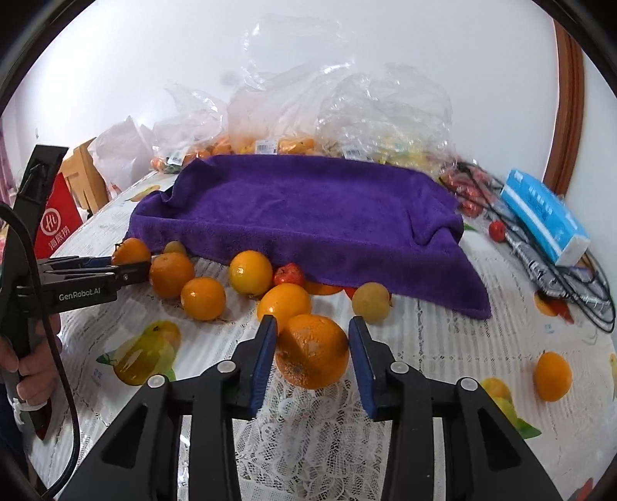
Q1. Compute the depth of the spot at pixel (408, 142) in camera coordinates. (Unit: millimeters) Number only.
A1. 284

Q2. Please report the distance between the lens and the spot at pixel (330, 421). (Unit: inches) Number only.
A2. 4.4

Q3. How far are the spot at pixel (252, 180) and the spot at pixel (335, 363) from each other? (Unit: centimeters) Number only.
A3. 31.3

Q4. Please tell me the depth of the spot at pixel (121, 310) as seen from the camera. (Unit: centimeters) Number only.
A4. 16.0

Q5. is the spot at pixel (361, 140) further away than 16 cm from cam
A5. yep

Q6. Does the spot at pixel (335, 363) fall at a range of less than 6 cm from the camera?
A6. nope

